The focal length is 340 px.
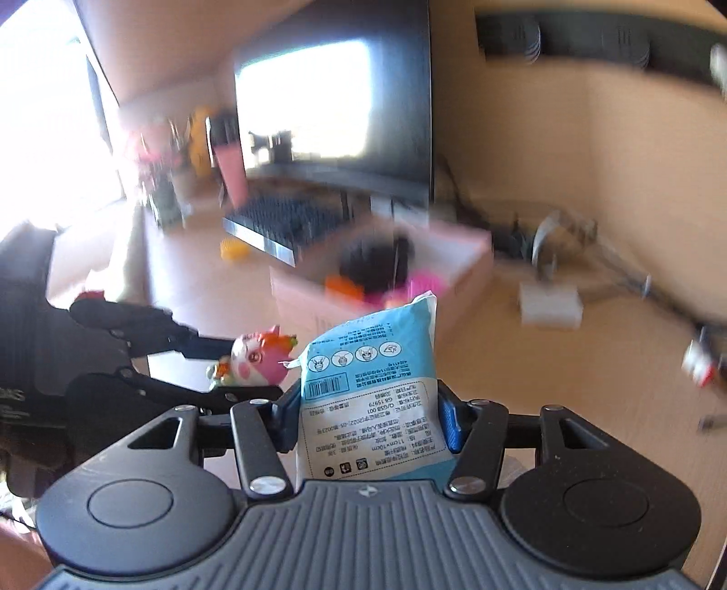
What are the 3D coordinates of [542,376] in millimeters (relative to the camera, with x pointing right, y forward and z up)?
(167, 293, -65)

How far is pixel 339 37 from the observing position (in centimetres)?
43.7

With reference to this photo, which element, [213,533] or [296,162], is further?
[296,162]

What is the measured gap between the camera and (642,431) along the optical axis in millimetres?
215

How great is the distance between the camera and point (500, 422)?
0.261 ft

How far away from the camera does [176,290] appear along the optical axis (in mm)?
549

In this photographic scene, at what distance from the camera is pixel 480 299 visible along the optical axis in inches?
16.04

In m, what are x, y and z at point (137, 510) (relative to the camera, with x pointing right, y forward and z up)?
(-0.042, 0.042, -0.036)

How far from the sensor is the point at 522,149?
42.3cm

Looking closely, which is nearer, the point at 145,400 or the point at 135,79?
the point at 145,400

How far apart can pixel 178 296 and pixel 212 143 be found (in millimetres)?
686

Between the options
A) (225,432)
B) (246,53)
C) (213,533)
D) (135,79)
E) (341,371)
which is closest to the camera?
(213,533)

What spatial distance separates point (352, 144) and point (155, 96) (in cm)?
152.8

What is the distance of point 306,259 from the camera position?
0.440 meters

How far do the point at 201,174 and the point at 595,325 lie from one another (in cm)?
158.2

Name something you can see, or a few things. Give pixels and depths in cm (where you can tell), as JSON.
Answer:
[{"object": "figurine", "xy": [259, 359]}, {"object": "packet", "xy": [368, 386], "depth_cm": 11.9}, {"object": "small white box", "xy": [550, 304], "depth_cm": 35.4}]

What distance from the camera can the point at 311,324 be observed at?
37.4 cm

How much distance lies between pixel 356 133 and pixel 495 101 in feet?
0.771
